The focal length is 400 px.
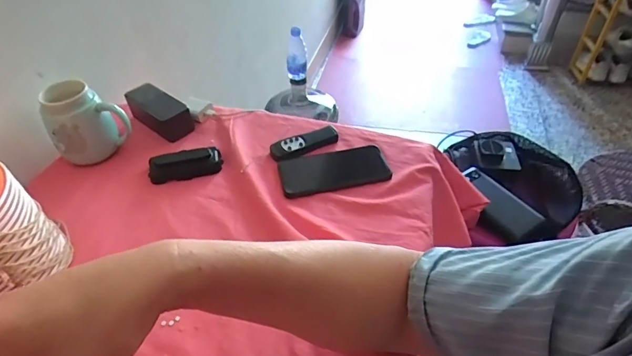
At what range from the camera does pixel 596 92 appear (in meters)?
2.329

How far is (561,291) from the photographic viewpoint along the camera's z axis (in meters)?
0.257

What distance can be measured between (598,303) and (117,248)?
52.0cm

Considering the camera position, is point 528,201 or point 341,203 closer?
point 341,203

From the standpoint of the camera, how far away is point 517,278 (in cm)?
29.3

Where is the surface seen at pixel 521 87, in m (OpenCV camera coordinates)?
(1.283, -0.562, 2.497)

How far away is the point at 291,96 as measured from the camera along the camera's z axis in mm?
1414

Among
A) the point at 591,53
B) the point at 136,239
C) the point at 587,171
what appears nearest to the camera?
the point at 136,239

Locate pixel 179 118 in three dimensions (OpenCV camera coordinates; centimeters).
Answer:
(-23.3, -10.1, 68.5)

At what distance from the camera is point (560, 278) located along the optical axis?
261 mm

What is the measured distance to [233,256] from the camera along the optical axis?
28.1 centimetres

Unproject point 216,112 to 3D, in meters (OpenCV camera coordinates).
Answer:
(-0.178, -0.118, 0.720)

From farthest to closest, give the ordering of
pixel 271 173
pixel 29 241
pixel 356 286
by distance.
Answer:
pixel 271 173, pixel 29 241, pixel 356 286

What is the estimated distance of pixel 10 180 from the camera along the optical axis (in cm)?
44.7

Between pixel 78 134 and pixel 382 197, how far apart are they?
1.511 ft

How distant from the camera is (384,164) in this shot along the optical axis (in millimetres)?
624

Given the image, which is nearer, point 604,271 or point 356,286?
point 604,271

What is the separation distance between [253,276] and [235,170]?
334 mm

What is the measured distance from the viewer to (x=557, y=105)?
7.413ft

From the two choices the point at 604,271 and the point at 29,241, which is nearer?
the point at 604,271

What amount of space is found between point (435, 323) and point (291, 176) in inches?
12.63

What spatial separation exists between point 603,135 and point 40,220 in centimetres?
238.8

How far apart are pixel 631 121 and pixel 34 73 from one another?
2.716 metres
